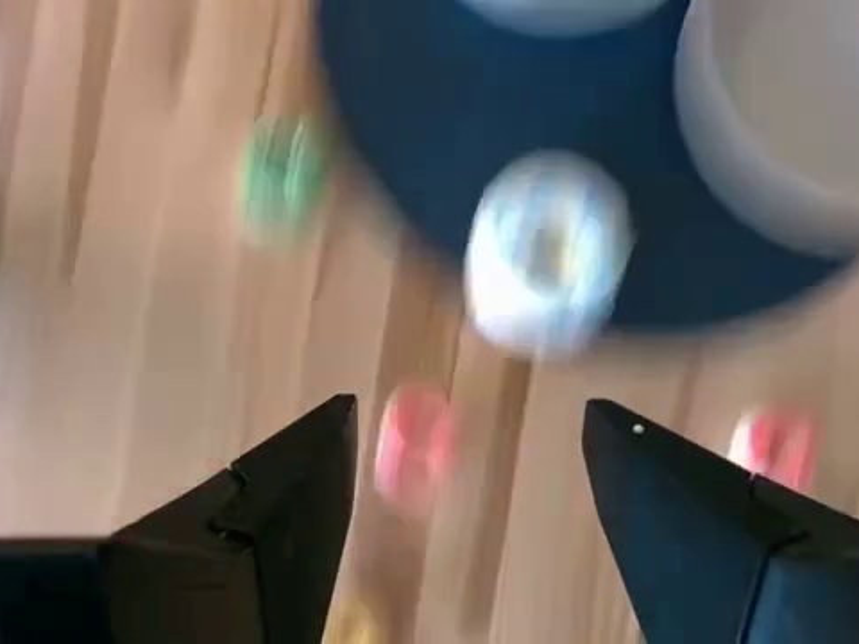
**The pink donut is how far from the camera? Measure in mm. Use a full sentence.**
The depth of the pink donut is 337 millimetres.

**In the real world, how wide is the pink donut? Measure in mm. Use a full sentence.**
Width-wise, the pink donut comes in at 43 millimetres.

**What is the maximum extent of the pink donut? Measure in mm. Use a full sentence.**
The longest measurement of the pink donut is around 76 millimetres.

